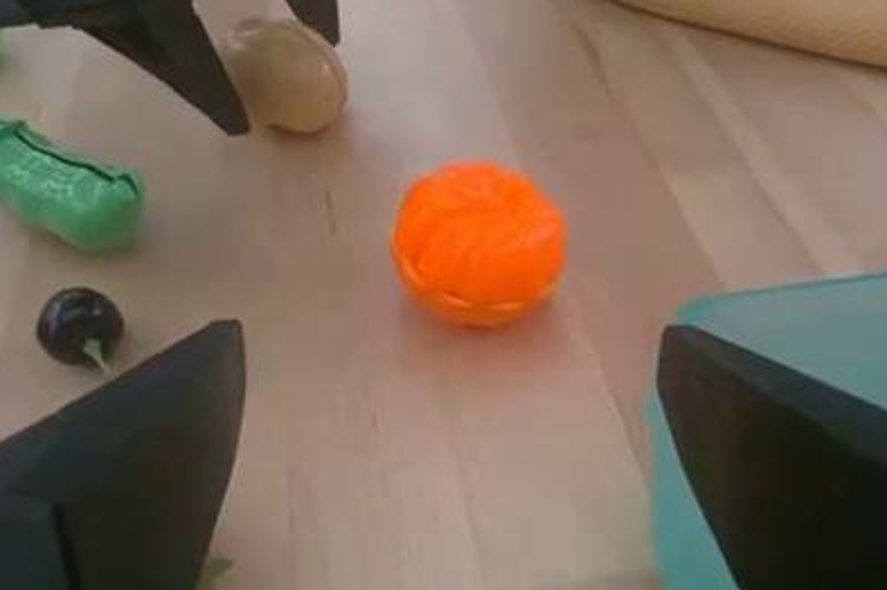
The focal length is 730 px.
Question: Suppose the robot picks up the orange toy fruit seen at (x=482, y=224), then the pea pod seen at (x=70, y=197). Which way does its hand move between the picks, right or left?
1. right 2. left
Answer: 2

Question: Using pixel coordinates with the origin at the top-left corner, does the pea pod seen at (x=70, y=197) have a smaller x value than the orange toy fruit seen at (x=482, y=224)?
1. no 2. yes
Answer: 2

